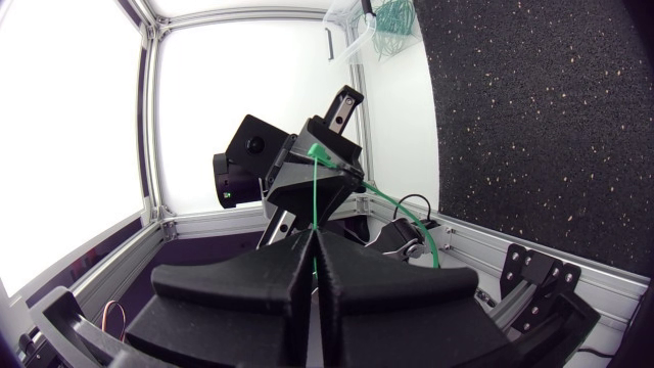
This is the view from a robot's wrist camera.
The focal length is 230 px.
how far away is the spot at [438, 157] from the camera in this shot
(Unit: inches) Answer in JSON.
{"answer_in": 19.2}
how far away is the spot at [480, 126] from the camera in this shot
(Unit: inches) Answer in JSON.
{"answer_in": 14.1}
how far away is the spot at [455, 233] from the camera in this shot
(Unit: inches) Answer in JSON.
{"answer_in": 16.7}
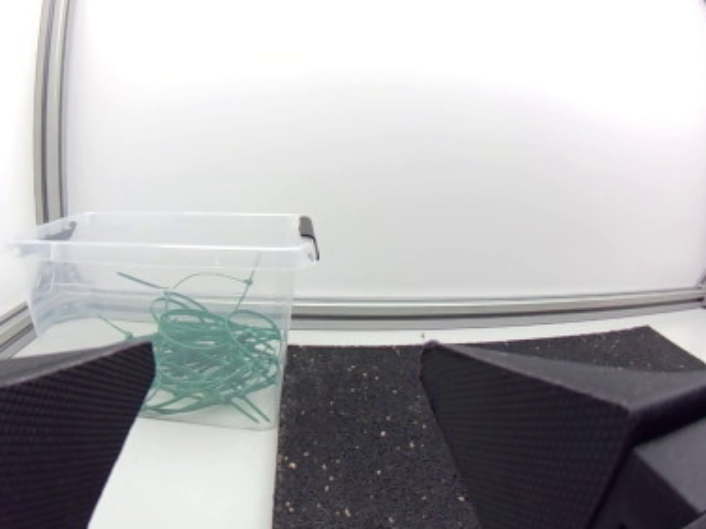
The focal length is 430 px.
how far away is the spot at [23, 94] from the camera in this shot
(Unit: inches) Answer in JSON.
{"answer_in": 17.1}
how far away is the spot at [76, 132] from the camera in this shot
(Unit: inches) Answer in JSON.
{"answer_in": 20.9}
how far away is the spot at [49, 409] from the camera in this shot
(Unit: inches) Answer in JSON.
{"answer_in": 2.2}
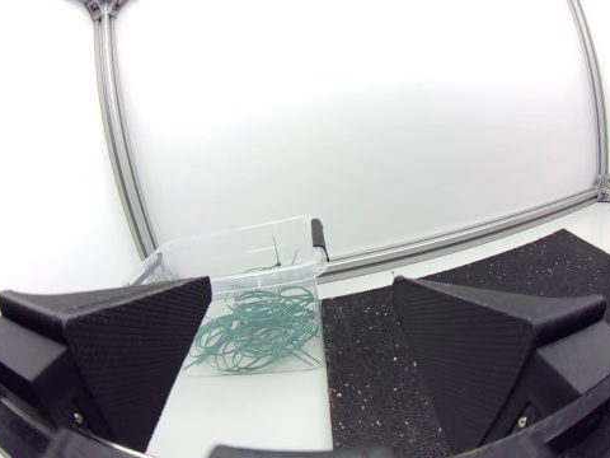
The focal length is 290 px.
how far away is the spot at [318, 311] from the camera in this shot
(Unit: inches) Answer in JSON.
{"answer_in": 13.1}
how far away is the spot at [233, 73] from the camera in this shot
(Unit: inches) Answer in JSON.
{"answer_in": 19.9}
how far away is the spot at [209, 99] from the camera in this shot
(Unit: inches) Answer in JSON.
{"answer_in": 20.6}
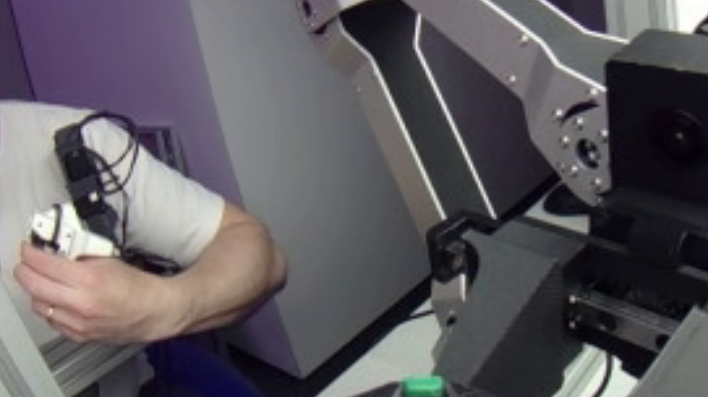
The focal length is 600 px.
how far away is the spot at [212, 118] from the camera in this shot
(Unit: inches) Answer in JSON.
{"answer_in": 55.2}
how far away is the spot at [301, 361] from the camera in this shot
(Unit: inches) Answer in JSON.
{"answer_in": 66.0}
how far away is the spot at [380, 333] from the camera in this shot
(Unit: inches) Answer in JSON.
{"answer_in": 75.4}
